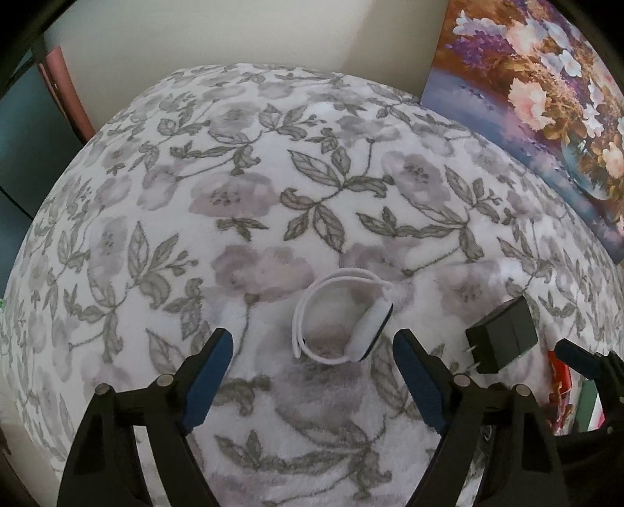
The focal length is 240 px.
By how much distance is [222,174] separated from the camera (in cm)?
19.3

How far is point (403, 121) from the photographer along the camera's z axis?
23.4 centimetres

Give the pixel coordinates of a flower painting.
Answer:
(546, 98)

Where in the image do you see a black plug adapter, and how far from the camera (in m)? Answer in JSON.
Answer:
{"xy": [501, 339], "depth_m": 0.118}

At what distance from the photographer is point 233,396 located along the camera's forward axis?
12.8 centimetres

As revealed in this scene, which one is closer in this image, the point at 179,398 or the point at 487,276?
the point at 179,398

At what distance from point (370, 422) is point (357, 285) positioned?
3.44 inches

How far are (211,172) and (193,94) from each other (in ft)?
0.692

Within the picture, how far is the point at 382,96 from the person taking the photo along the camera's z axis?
0.256 meters

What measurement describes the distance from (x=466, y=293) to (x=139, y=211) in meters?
0.290

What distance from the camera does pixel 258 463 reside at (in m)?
0.111

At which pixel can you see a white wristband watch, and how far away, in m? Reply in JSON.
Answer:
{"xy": [343, 318], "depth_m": 0.148}

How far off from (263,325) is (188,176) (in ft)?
0.511

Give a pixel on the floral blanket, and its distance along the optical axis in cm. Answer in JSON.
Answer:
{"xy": [273, 176], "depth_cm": 19.2}

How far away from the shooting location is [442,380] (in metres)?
0.068

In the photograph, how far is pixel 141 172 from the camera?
197mm

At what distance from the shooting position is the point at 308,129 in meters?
0.219

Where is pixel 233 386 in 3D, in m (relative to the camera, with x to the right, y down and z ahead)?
(-0.048, 0.073, 0.130)

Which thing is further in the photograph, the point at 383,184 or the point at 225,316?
the point at 383,184

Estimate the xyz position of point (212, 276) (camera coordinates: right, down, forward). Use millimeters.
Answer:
(-68, 6, 156)

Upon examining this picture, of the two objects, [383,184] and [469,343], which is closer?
[469,343]
